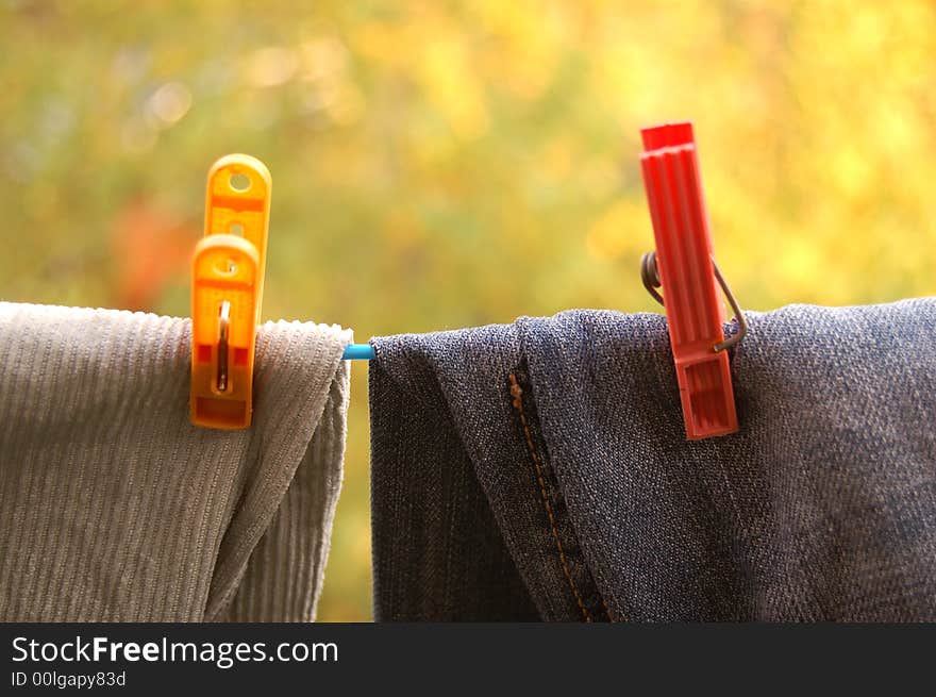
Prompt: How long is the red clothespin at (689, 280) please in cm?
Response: 7.3 centimeters

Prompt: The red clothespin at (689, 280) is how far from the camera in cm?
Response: 31.9 centimeters

